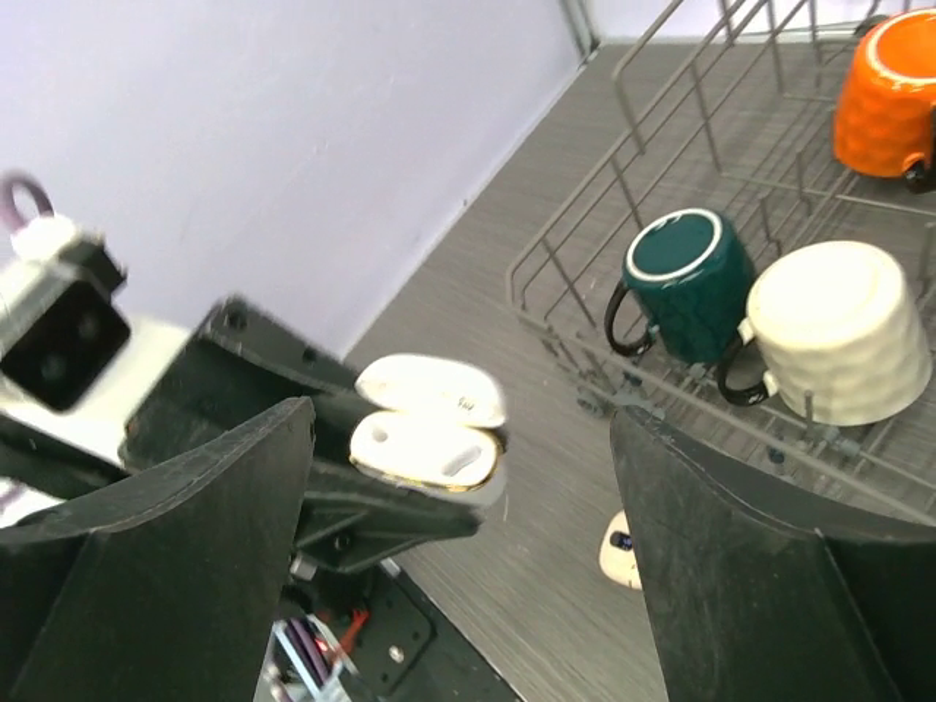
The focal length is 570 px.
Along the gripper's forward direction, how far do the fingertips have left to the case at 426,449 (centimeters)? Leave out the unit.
1.0
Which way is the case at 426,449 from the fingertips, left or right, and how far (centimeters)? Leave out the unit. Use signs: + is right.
-1.1
